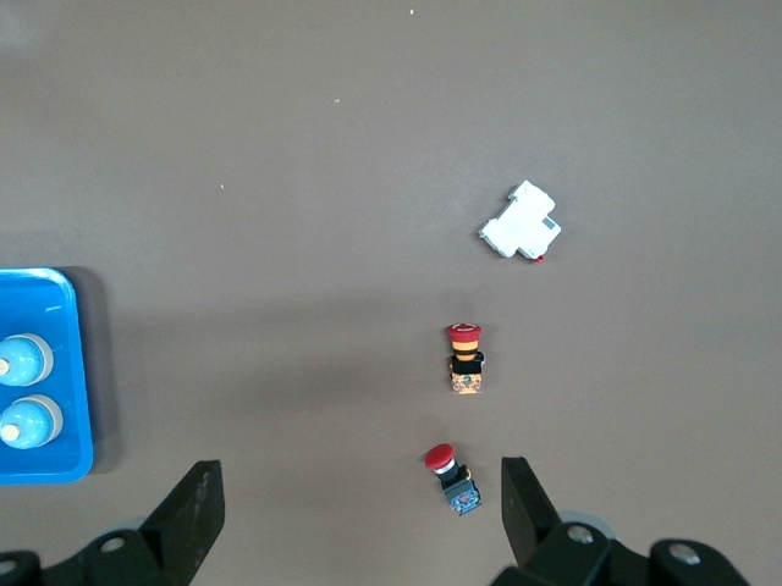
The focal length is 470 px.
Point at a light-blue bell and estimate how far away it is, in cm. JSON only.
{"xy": [26, 353], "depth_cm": 55.0}
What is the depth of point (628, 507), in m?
0.580
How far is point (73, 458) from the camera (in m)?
0.582
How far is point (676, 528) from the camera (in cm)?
58.0
